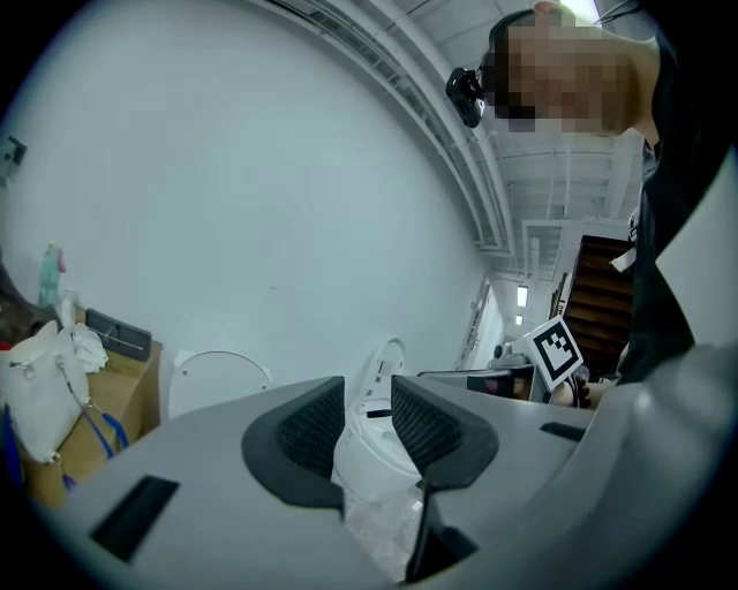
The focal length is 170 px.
**Question:** Point 407,189 is how far from the camera?
**Answer:** Approximately 119.1 centimeters.

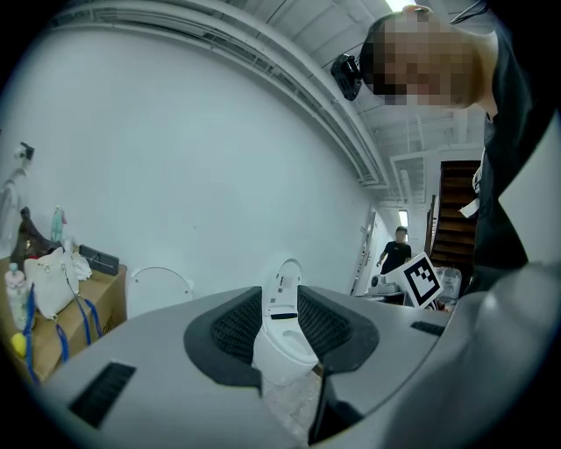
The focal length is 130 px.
**Question:** Point 267,245 is how far from the camera?
**Answer:** Approximately 117.0 centimeters.

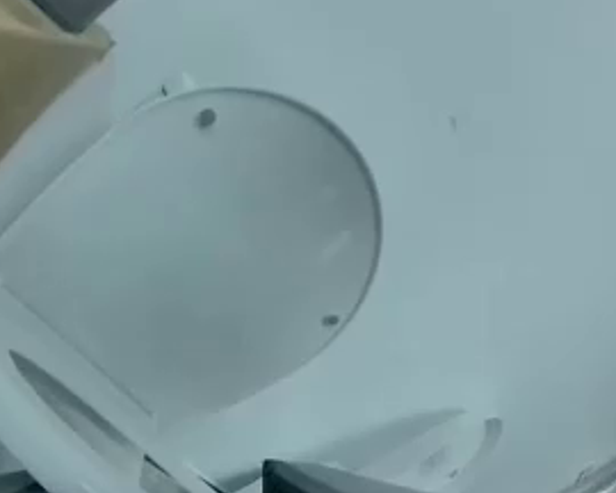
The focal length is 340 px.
**Question:** Point 254,475 is how far from the camera?
**Answer:** Approximately 94.4 centimeters.

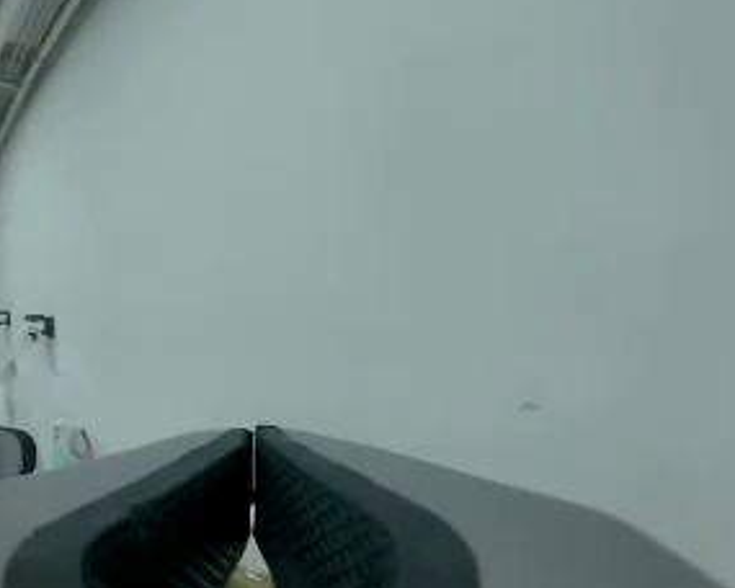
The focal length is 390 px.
**Question:** Point 55,135 is how far from the camera?
**Answer:** Approximately 135.6 centimeters.

